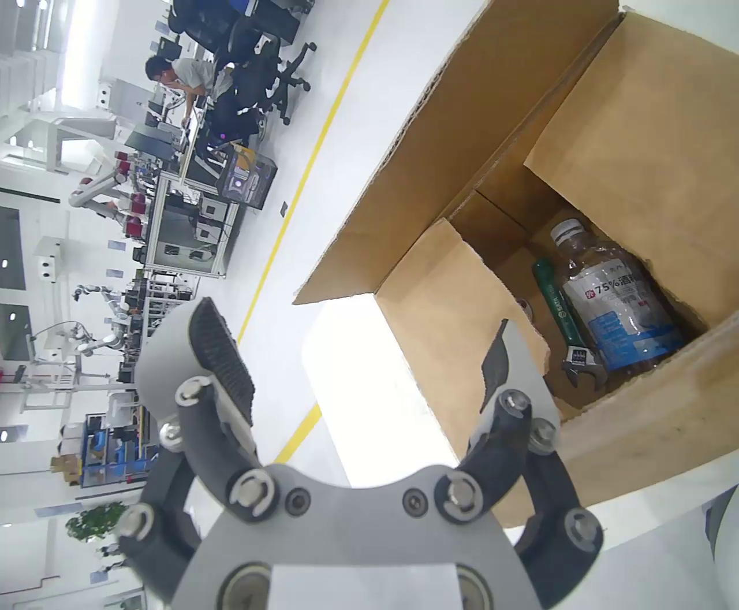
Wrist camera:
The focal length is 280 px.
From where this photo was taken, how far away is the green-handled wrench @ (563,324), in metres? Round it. Roughly 0.31 m from the viewpoint.
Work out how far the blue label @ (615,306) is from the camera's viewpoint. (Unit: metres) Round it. 0.23 m from the camera.
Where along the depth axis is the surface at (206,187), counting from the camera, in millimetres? That's 2803 mm.
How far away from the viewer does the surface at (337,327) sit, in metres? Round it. Looks like 0.65 m.
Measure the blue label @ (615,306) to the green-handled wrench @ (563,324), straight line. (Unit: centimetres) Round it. My estimate is 8 cm.
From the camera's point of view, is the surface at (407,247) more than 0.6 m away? No
